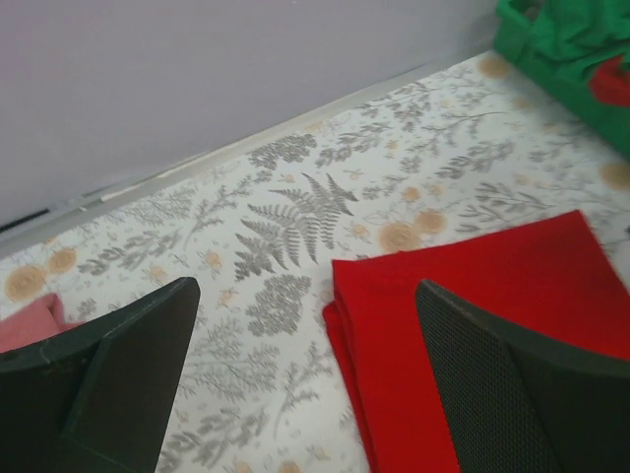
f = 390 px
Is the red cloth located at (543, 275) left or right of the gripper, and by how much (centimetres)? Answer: 22.1 centimetres to the right
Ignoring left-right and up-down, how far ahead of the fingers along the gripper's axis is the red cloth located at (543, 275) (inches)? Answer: 4.8 inches
